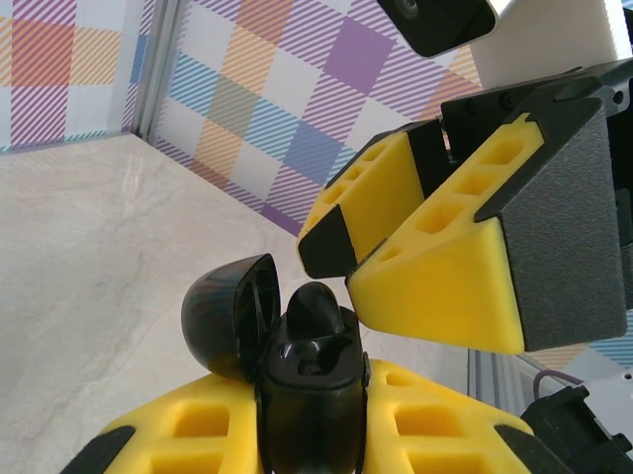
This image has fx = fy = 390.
**Question:** How far does the surface at x=564, y=235 lie from the point of view of this shot? (in mm)
**Answer:** approximately 83 mm

**Question:** Report the depth value at the surface at x=39, y=277. (in mm)
**Answer:** approximately 395 mm

**Question:** what is distance of the surface at x=50, y=115 to the camera
(in mm)
**Answer:** approximately 596 mm

**Question:** The surface at x=315, y=422 and the surface at x=410, y=190: which one is nearer to the camera?
**Answer:** the surface at x=315, y=422

**Question:** Relative to the camera, is the surface at x=146, y=291 nearer than the surface at x=272, y=203?
**Answer:** yes

